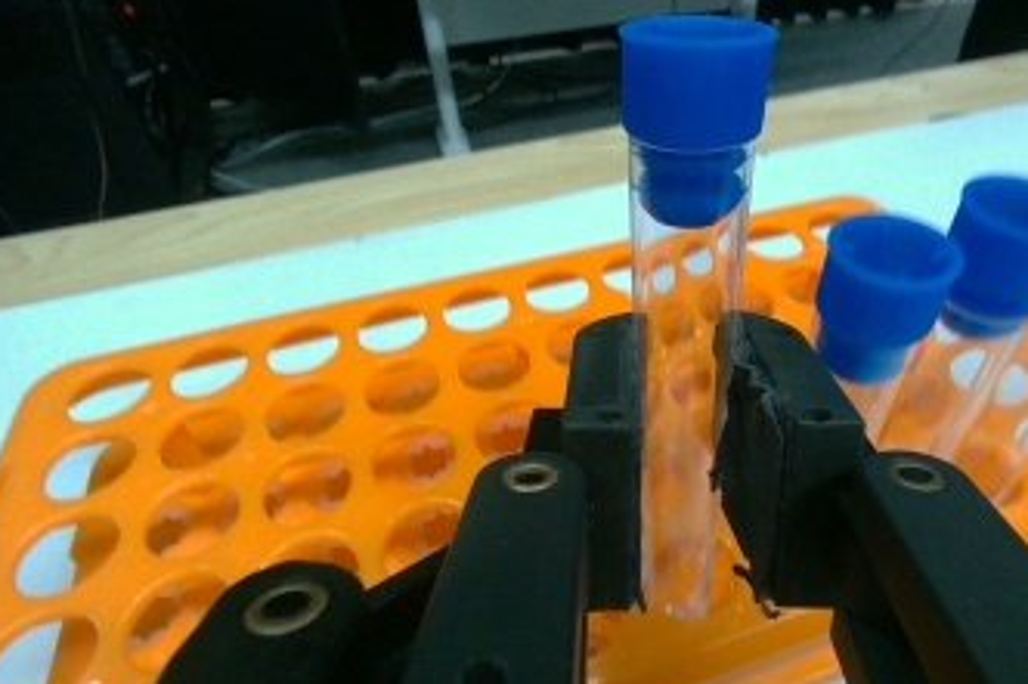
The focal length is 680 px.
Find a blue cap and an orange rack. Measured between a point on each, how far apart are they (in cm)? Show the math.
Blue cap: pixel (890, 270), depth ≈ 8.2 cm
Orange rack: pixel (239, 450), depth ≈ 14.9 cm
Difference in the image plane ≈ 12.2 cm
Depth difference = 14.9 - 8.2 = 6.7 cm
Straight-line distance = √(difference in the image plane² + depth difference²) = √(12.2² + 6.7²) = 13.9 cm
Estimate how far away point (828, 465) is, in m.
0.073
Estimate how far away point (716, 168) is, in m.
0.064
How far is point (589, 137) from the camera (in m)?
0.401
